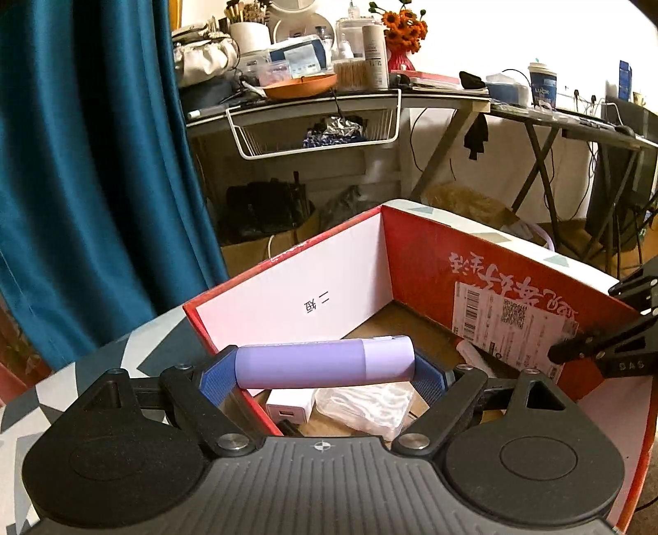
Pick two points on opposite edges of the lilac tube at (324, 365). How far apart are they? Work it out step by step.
Actual span ≈ 2.1 cm
Endpoints: (323, 341), (326, 387)
Span in pixels = √((326 - 323)² + (387 - 341)²) = 46 px
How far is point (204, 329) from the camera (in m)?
0.20
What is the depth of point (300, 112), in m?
0.58
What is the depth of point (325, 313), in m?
0.31
